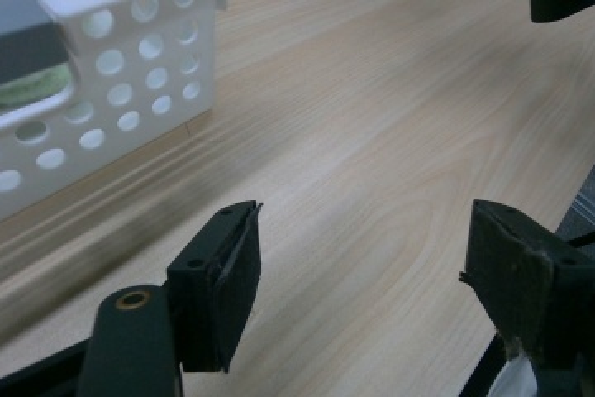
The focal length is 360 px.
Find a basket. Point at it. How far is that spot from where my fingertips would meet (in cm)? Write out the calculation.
Where the fingertips would meet: pixel (367, 222), depth ≈ 11.4 cm
Basket: pixel (136, 43), depth ≈ 11.8 cm
Forward = object depth - fingertip depth = 11.8 - 11.4 = 0.4 cm
Right of the fingertips ≈ -7.6 cm
Down from the fingertips ≈ -5.9 cm
Total distance = √(forward² + right² + down²) = √(0.4² + (-7.6)² + (-5.9)²) = 9.6 cm
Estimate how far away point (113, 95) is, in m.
0.13
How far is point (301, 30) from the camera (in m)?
0.23
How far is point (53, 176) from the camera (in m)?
0.14
